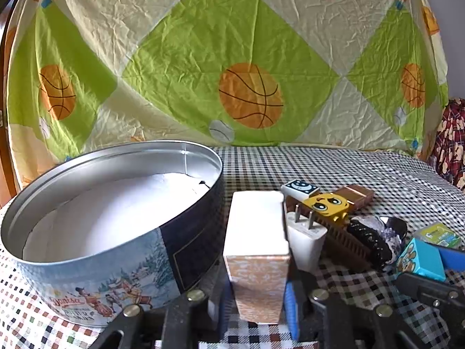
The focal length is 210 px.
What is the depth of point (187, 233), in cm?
13.2
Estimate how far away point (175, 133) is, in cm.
47.6
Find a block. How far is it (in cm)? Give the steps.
Pixel: (257, 246)
Opposite edges: (224, 257), (289, 257)
Size in pixels = 289 - 224 = 65 px
Physical size: about 2.5 cm
Depth = focal length * physical size / size in pixels = 210 * 2.5 / 65 = 8.1 cm
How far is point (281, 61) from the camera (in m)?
0.42
